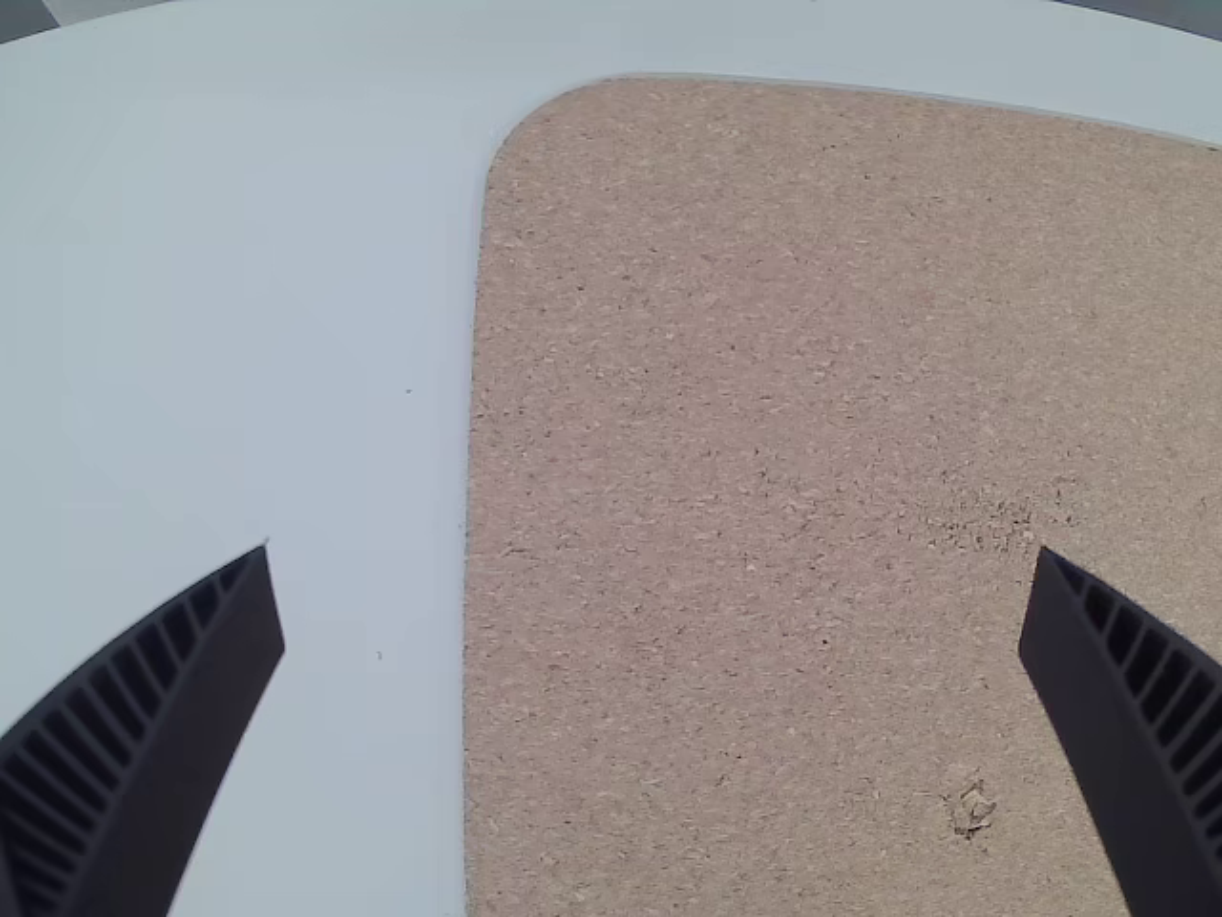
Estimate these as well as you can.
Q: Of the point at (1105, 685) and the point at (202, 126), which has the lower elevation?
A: the point at (202, 126)
